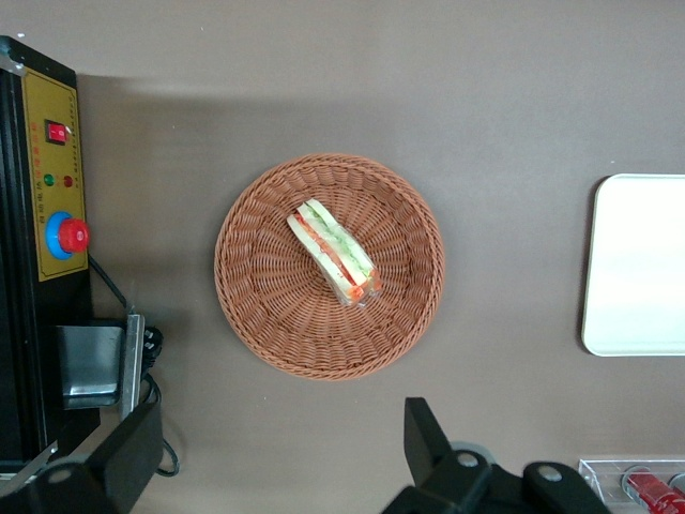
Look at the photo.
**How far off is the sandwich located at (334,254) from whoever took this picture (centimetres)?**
About 47.6 centimetres

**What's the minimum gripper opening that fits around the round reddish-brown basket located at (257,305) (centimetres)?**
About 29.2 centimetres

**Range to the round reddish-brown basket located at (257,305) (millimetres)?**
About 568 millimetres

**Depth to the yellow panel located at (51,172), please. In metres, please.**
About 0.476 metres

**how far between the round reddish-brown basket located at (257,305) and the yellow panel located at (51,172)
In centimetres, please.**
About 28.7 centimetres

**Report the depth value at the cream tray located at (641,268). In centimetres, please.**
About 59.9 centimetres

